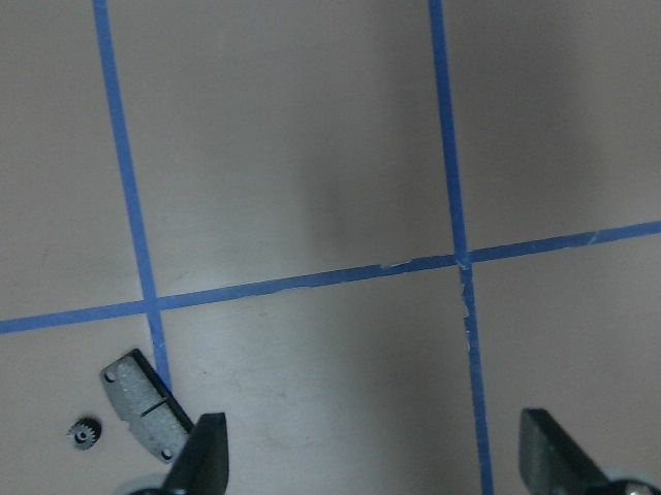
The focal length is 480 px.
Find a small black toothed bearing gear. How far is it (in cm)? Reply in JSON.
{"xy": [84, 433], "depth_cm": 36.9}
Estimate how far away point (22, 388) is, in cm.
36.6
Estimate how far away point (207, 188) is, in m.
0.36
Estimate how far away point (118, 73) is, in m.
0.35
